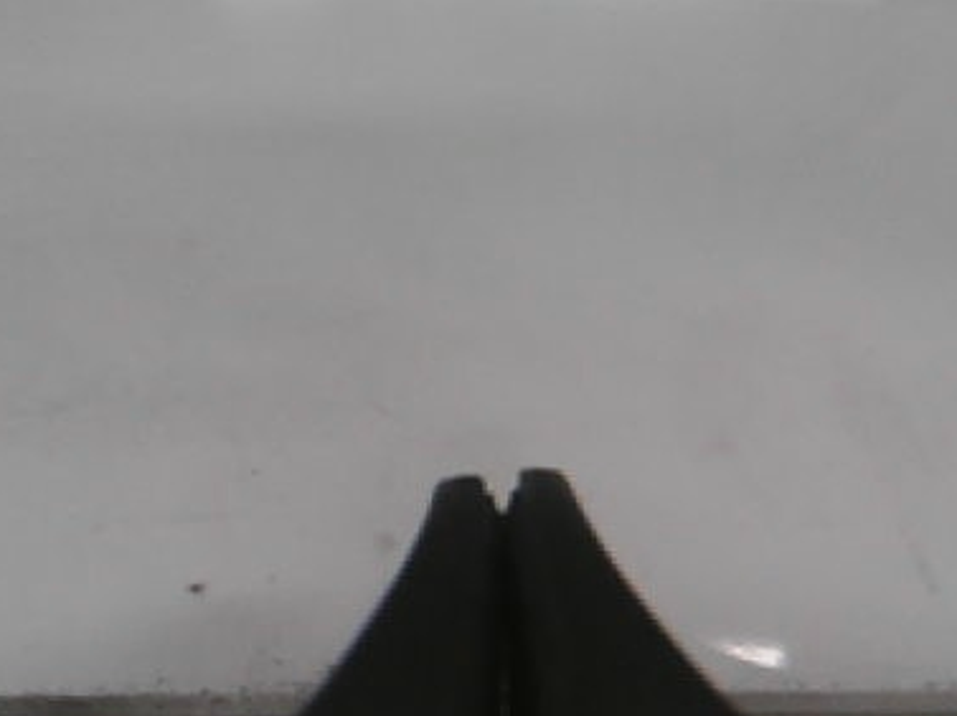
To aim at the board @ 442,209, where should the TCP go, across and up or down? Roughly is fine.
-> Left 1 centimeter, then up 2 centimeters
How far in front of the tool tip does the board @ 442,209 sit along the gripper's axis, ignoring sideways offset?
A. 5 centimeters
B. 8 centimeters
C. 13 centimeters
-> A.
